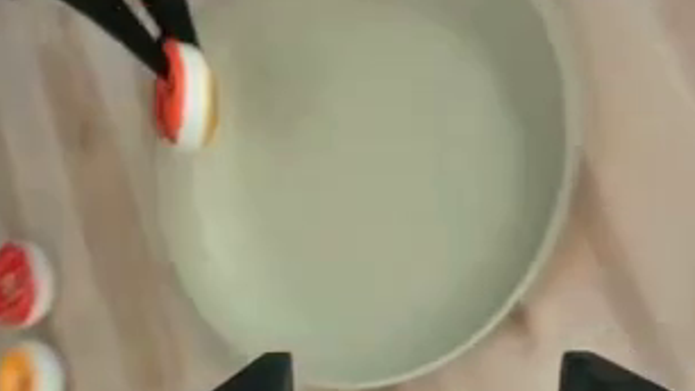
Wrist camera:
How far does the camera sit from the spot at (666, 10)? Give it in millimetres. approx. 276 millimetres
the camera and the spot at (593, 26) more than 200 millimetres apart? yep
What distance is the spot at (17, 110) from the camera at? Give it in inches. approx. 18.1 inches
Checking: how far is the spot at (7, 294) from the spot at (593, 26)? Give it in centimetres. approx. 34.0 centimetres
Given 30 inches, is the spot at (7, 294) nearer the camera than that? yep
